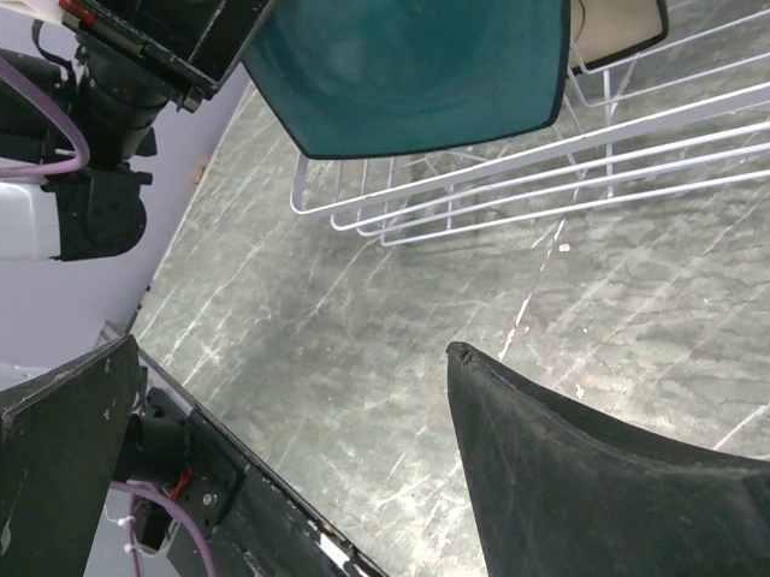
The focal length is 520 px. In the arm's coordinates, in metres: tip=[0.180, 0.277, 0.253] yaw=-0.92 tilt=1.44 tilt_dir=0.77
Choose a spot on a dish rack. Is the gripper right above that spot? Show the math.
Dish rack: pixel (691, 108)
Going straight down, the gripper lands at: (580, 468)
Offset right in the picture ~ 0.113 m
Offset up in the picture ~ 0.121 m
Picture right, in the arm's axes = (cos(yaw), sin(yaw)) = (cos(-0.92), sin(-0.92)) = (0.606, -0.796)
Picture up, in the arm's axes = (-sin(yaw), cos(yaw)) = (0.796, 0.606)
Move = offset right * picture right + offset up * picture up = 0.113 * (0.606, -0.796) + 0.121 * (0.796, 0.606) = (0.165, -0.017) m
Target = tip + move = (0.180, 0.277) + (0.165, -0.017) = (0.345, 0.260) m
Distance to move = sqrt(0.165**2 + (-0.017)**2) = 0.166 m
Lined up (within 0.02 m)? 0.166 >= 0.02, so no
